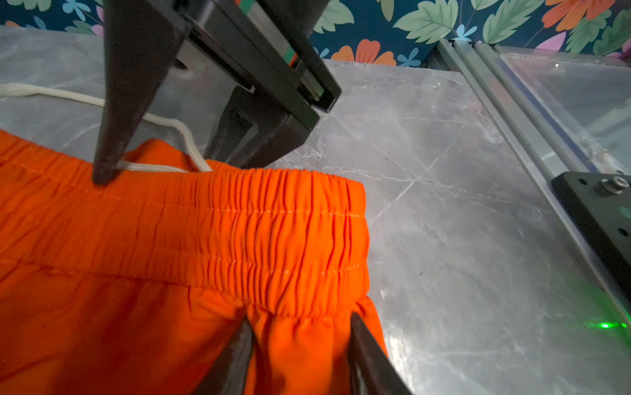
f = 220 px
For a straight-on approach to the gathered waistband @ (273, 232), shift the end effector 0.4 in left and 1.4 in up.
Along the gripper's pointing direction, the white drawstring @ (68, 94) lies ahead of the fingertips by 5.5 in.
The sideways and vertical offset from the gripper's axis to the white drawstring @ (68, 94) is 7.5 in left and 3.1 in up.
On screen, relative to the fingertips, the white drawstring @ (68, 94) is higher.
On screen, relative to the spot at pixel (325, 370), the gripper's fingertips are higher.
